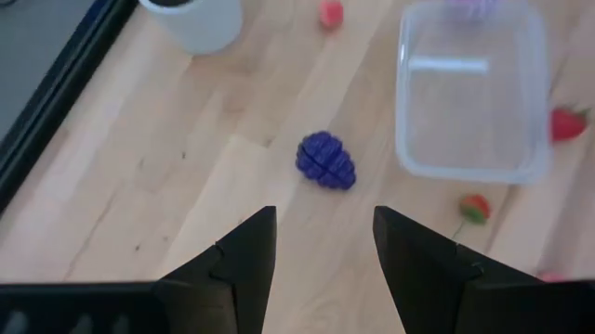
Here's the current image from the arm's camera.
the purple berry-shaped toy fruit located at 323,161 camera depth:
27.3 cm
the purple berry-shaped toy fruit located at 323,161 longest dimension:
6.3 cm
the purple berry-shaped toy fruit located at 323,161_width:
4.2 cm
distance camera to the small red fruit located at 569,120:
26.7 cm
